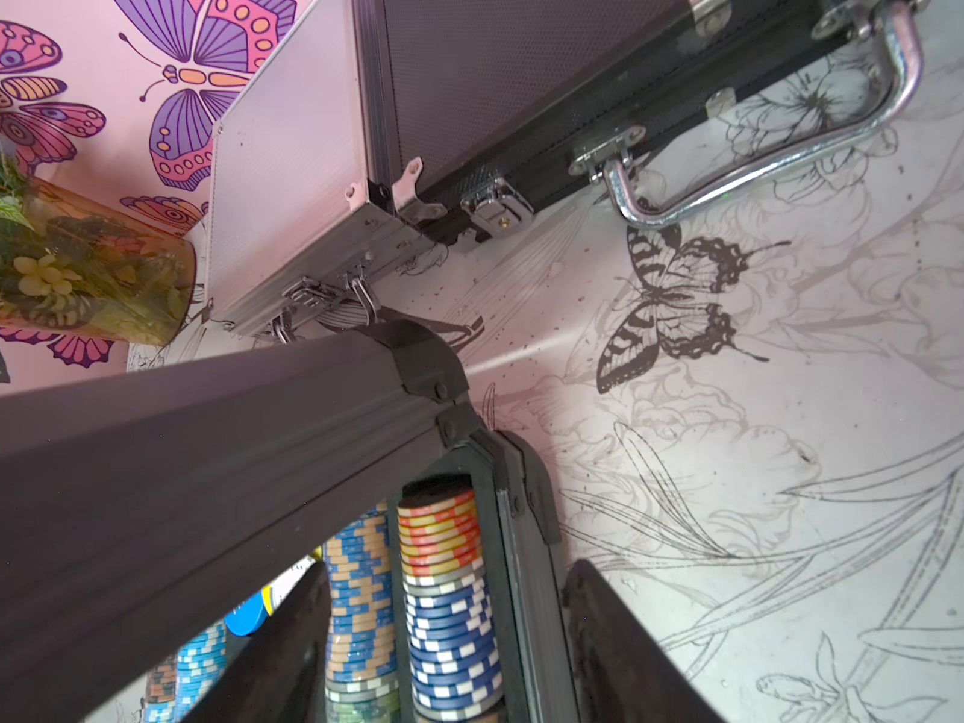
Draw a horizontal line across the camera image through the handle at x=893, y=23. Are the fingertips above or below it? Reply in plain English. In the camera image, the fingertips are below the handle at x=893, y=23.
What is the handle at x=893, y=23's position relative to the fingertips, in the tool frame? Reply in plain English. The displacement from the fingertips to the handle at x=893, y=23 in the end-effector frame is 15.2 centimetres to the right, 12.0 centimetres up and 11.0 centimetres forward.
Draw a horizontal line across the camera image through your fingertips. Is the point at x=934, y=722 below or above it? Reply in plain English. The point at x=934, y=722 appears below the fingertips in the camera image.
